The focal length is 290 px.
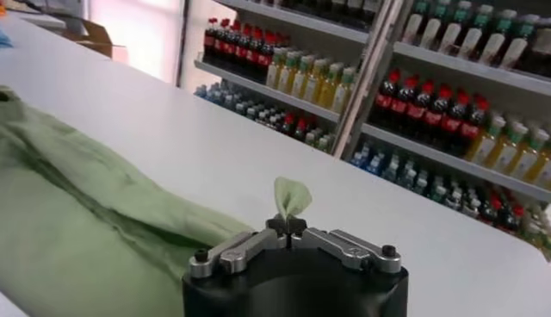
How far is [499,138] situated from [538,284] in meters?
0.876

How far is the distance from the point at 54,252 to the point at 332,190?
0.401m

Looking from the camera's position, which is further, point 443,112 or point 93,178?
point 443,112

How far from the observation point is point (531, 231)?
1.145 m

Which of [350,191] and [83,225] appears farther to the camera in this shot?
[350,191]

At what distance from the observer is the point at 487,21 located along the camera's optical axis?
1.050 metres

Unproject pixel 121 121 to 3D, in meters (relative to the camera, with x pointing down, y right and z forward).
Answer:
(-0.080, -0.306, 0.554)

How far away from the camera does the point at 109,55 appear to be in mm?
2665

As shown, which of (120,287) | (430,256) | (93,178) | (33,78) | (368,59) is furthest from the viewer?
(368,59)

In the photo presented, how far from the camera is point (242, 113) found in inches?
62.17

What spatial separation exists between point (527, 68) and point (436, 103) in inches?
12.28

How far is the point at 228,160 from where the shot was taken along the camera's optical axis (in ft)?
1.715

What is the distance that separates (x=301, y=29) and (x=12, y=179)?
60.51 inches

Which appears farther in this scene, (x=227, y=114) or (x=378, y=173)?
(x=378, y=173)

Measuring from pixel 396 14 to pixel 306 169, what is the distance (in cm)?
84.3

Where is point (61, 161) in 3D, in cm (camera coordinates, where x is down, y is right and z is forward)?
(0.0, -26.7, 34.8)

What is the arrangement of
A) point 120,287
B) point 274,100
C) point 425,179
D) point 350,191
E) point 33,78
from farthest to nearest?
point 274,100
point 425,179
point 33,78
point 350,191
point 120,287

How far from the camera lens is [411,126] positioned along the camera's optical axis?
1237mm

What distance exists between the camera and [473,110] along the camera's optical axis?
1.127m

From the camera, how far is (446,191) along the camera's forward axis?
4.164ft

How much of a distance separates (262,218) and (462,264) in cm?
30.7

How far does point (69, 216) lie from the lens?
312 millimetres

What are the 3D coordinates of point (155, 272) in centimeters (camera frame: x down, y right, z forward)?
(10.9, -12.1, 27.9)
